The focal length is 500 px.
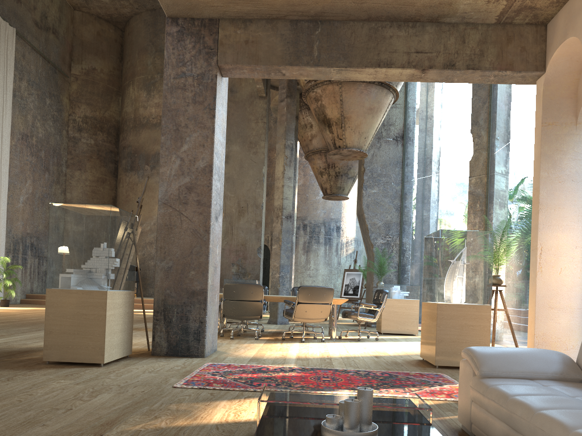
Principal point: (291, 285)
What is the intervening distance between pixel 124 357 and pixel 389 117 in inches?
361

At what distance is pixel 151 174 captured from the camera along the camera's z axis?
63.4 feet

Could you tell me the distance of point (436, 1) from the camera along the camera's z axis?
5166mm

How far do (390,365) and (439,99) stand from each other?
26.8 meters

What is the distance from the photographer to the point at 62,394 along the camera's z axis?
11.5 ft

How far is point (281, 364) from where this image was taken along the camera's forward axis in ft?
17.5

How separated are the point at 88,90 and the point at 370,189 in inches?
550

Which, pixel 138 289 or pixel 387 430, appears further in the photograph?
pixel 138 289

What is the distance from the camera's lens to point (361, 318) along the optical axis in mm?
8398

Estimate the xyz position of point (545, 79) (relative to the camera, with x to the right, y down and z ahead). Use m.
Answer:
(2.82, -2.29, 5.54)

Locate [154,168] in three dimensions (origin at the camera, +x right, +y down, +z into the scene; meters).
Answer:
(-5.28, -4.51, 19.30)

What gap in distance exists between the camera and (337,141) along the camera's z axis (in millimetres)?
10038

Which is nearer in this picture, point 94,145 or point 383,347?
point 383,347

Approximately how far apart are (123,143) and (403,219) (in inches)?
546

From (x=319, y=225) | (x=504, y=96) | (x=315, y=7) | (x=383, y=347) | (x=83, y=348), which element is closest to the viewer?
(x=83, y=348)

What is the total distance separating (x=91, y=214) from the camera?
36.8m

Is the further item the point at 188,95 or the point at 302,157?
the point at 302,157

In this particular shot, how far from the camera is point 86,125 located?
2000 centimetres

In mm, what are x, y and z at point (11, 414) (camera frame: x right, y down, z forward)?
(-1647, 758, 2939)

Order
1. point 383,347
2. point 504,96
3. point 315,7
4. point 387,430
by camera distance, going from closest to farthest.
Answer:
point 387,430 → point 315,7 → point 383,347 → point 504,96

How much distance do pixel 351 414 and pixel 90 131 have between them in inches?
826

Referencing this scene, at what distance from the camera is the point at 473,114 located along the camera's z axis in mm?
9963

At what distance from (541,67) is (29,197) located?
16553 millimetres
